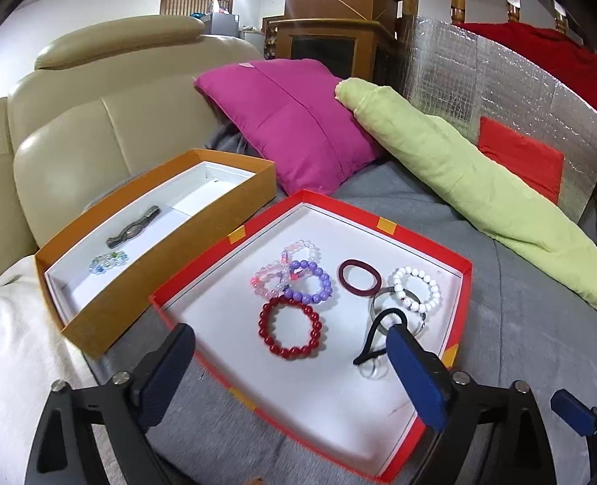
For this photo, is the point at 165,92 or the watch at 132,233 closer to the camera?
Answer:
watch at 132,233
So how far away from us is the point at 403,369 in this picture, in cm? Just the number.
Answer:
8.7
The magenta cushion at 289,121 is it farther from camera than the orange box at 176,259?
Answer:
yes
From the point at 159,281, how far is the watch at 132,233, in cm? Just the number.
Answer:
13.1
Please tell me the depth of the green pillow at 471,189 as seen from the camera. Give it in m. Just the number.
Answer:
0.373
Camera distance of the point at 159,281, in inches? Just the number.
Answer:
9.4
